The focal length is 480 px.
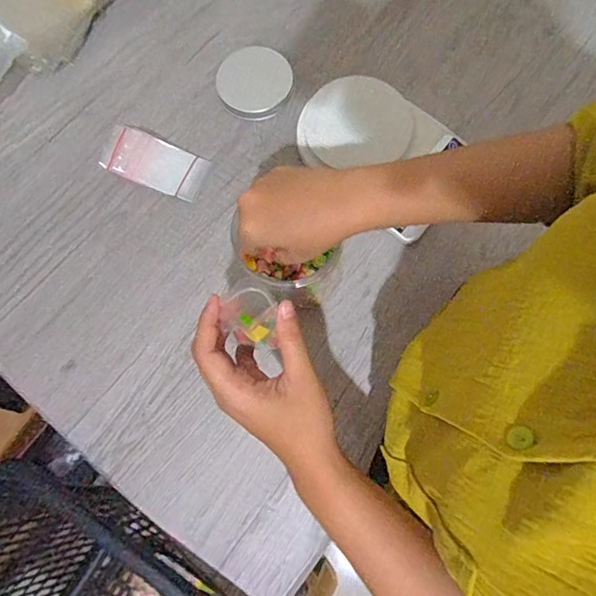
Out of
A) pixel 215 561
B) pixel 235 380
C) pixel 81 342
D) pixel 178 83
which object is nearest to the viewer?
pixel 235 380

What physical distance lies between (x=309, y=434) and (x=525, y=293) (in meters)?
0.165

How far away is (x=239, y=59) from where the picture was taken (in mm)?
531

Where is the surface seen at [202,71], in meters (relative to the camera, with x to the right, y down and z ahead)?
(-0.114, -0.276, 0.558)

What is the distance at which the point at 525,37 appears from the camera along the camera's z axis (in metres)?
0.527

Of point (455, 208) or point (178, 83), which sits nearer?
point (455, 208)

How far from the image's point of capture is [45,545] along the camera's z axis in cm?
75.7

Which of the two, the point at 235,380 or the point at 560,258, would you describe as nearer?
the point at 560,258

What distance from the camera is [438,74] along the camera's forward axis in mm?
533

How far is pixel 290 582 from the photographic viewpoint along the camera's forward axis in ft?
1.456

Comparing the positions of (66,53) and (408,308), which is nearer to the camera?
(408,308)

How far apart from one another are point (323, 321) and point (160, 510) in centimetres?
22.3

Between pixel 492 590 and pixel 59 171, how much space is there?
21.62 inches

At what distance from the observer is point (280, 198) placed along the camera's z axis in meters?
0.328

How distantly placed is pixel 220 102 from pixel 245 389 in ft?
1.196

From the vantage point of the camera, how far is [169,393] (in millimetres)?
484

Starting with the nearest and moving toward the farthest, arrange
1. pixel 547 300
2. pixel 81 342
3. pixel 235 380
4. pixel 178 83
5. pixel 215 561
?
1. pixel 547 300
2. pixel 235 380
3. pixel 215 561
4. pixel 81 342
5. pixel 178 83

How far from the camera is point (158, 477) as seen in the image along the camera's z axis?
470 millimetres

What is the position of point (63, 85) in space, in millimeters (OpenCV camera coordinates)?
(-275, -253, 554)

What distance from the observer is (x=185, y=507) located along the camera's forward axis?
1.520ft

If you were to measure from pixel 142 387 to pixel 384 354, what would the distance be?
0.237 metres

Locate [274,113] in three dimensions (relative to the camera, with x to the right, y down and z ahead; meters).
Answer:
(-0.025, -0.212, 0.526)

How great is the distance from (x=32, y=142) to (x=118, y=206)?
13.6cm
